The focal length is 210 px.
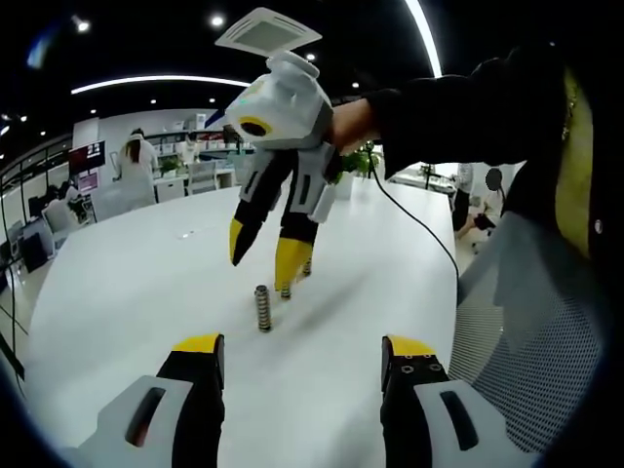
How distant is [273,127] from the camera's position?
0.14m

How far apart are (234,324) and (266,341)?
4.8 centimetres

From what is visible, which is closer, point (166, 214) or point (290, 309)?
point (290, 309)

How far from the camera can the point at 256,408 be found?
13.0 centimetres

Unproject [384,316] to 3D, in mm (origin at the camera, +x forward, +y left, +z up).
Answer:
(242, -101, -96)

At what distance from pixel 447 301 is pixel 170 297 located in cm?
42.3

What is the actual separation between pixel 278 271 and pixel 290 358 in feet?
0.30

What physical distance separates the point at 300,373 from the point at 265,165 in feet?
0.68

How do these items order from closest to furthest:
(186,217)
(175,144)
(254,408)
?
(254,408), (186,217), (175,144)

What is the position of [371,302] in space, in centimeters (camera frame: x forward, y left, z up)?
(26.9, -9.0, -8.4)

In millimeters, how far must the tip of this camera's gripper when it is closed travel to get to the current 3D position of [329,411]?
87

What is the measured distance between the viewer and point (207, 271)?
12.81 inches

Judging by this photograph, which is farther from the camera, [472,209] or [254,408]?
[472,209]

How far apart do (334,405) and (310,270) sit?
8.92 inches

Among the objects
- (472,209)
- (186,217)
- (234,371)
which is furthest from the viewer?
(472,209)

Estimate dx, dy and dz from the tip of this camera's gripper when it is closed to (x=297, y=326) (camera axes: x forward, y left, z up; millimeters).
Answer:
(113, 14, -40)

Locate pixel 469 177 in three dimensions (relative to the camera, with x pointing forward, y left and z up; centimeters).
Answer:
(256.1, -274.8, 109.0)

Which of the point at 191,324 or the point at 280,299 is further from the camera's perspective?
the point at 280,299

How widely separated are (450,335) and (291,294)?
22.8 centimetres

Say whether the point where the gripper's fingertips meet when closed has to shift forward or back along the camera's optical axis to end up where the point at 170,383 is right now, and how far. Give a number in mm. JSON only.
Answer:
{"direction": "back", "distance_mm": 71}

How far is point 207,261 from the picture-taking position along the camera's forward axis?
35.5 cm

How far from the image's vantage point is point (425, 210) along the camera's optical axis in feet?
2.75

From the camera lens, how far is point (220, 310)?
24.2cm

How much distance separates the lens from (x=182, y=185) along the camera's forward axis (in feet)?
7.97

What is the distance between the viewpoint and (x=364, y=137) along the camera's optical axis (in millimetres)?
193

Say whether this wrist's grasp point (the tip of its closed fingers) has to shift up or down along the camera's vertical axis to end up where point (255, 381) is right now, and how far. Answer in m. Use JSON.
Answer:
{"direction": "down", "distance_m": 0.071}

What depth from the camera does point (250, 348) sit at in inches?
7.58
